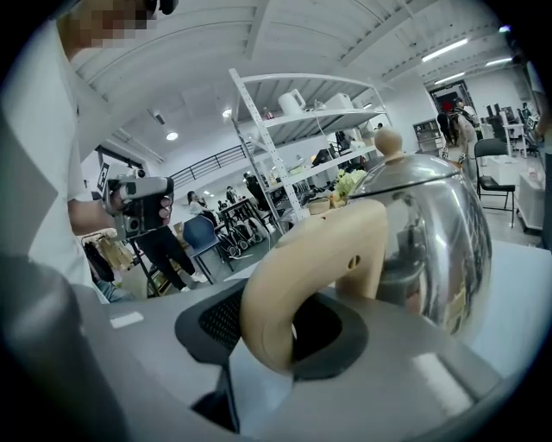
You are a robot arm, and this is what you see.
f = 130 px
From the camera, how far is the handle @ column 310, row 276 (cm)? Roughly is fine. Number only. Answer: 6
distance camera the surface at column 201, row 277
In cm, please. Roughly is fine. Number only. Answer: 170
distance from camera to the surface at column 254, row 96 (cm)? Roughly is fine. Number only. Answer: 93
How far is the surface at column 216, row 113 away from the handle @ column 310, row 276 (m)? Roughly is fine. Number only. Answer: 7.20
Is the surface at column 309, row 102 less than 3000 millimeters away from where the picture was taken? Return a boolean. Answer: True
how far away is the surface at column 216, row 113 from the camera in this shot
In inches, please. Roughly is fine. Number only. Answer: 188
